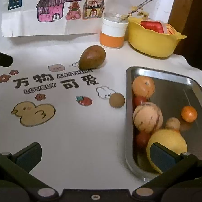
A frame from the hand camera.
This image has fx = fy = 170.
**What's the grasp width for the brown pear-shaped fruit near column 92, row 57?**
62 millimeters.

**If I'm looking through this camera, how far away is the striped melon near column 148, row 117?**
238 millimeters.

